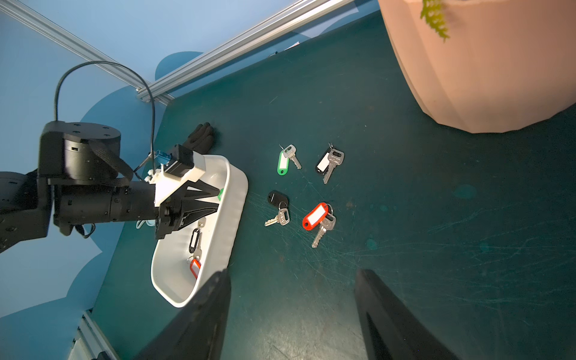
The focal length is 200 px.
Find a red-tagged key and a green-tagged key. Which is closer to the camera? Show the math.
Red-tagged key: pixel (313, 219), depth ~ 31.1 cm
Green-tagged key: pixel (283, 160), depth ~ 38.4 cm
Compare the depths: 31.1 < 38.4
Answer: red-tagged key
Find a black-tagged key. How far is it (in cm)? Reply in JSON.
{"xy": [277, 198], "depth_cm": 36.4}
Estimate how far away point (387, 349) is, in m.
0.073
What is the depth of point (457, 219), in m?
0.222
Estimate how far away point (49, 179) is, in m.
0.224
